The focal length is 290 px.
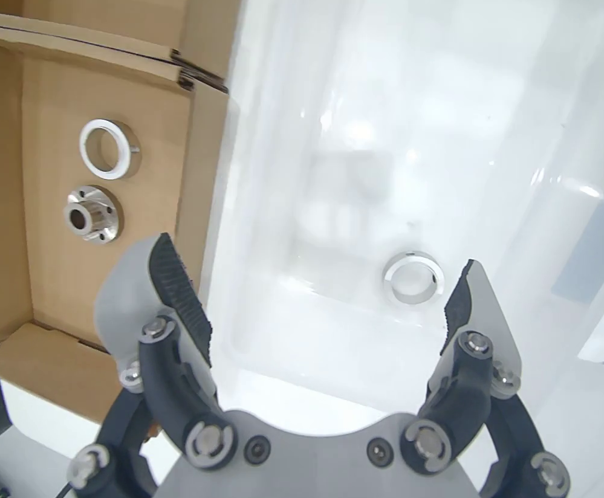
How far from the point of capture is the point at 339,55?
20.3cm

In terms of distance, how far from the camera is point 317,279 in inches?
10.18

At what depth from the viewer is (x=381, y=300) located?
0.833ft

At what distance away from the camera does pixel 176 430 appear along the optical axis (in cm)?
6.6

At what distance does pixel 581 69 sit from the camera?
0.573ft

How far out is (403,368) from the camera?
0.27 metres

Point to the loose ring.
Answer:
(413,283)

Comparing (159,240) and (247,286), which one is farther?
(247,286)

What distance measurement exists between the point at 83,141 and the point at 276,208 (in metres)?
0.17

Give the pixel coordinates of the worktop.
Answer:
[425,76]

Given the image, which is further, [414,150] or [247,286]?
[247,286]

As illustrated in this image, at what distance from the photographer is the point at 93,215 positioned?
0.26 metres

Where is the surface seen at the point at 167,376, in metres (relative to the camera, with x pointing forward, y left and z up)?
(0.072, 0.033, -0.031)

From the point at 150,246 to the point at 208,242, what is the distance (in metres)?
0.17

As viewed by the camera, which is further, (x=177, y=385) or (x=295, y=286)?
(x=295, y=286)

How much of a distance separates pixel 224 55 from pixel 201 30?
3.5cm

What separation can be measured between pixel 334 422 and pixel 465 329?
280mm

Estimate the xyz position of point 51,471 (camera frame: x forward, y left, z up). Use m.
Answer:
(1.726, 1.581, -1.395)

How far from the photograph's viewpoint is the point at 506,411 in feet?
0.23

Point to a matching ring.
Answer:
[107,146]
